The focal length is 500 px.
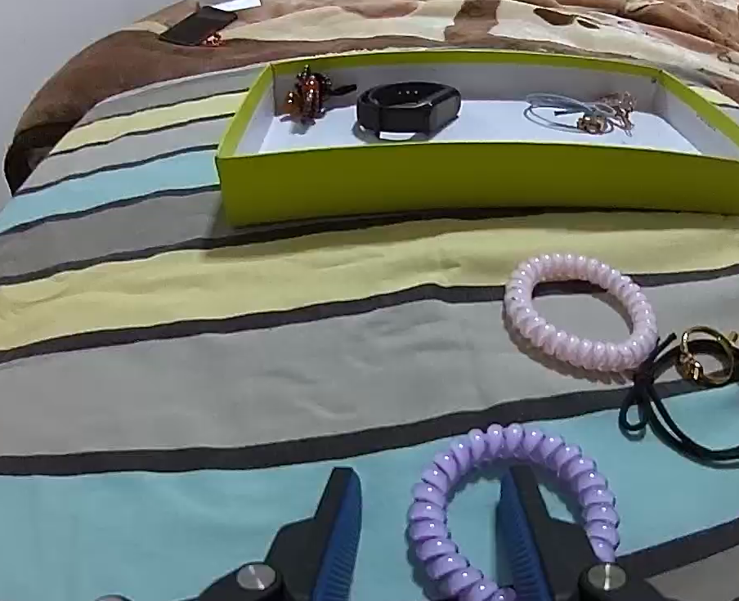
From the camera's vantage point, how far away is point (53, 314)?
0.185 meters

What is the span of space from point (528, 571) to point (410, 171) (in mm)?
158

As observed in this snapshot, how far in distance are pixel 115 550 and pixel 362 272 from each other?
0.126 metres

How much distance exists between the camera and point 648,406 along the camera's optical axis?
0.134 m

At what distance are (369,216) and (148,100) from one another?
0.280m

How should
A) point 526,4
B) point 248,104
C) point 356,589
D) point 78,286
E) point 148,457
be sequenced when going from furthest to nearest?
point 526,4, point 248,104, point 78,286, point 148,457, point 356,589

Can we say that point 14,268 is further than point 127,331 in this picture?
Yes

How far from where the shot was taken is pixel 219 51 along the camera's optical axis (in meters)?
0.674

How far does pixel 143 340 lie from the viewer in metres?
0.169

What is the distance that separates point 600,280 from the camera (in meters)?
0.171

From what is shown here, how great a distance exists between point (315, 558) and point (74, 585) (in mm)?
81

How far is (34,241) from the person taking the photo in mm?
230

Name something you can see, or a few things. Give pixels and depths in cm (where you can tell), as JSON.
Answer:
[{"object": "pale cord", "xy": [558, 114]}, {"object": "green tray", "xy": [493, 179], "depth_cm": 20.1}, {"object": "purple coil", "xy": [501, 518]}, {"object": "striped bedspread", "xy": [125, 363], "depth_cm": 16.2}, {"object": "black band", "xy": [409, 109]}, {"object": "amber charm", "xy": [309, 95], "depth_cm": 28.4}]

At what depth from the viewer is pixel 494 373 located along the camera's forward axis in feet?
0.485

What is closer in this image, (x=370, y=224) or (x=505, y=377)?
(x=505, y=377)

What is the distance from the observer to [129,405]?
148mm

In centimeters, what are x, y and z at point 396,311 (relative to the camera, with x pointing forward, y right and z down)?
(16.9, 0.9, 0.4)

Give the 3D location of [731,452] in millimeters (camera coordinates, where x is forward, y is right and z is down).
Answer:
(117, 108, 44)
